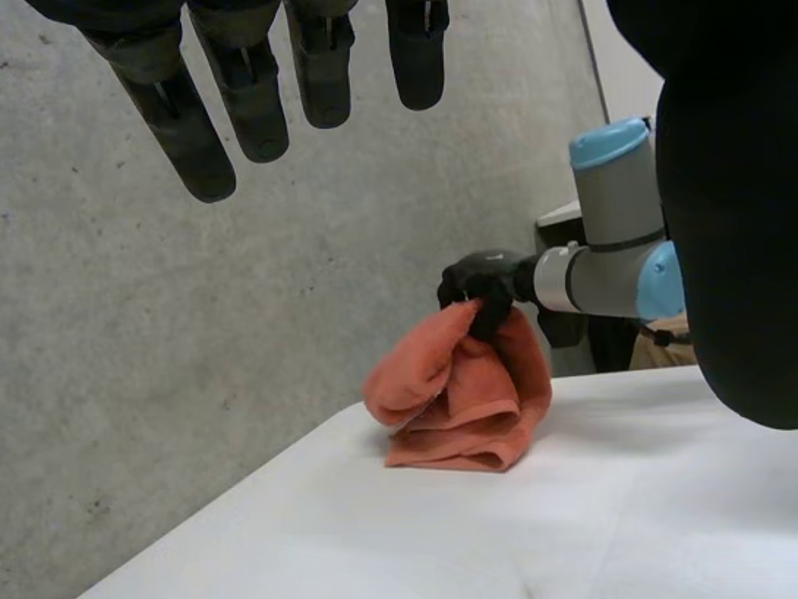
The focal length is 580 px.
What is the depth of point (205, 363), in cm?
78.3
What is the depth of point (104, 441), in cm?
66.0
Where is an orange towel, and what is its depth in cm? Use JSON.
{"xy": [469, 400], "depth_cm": 63.8}
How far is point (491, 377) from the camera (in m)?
0.64
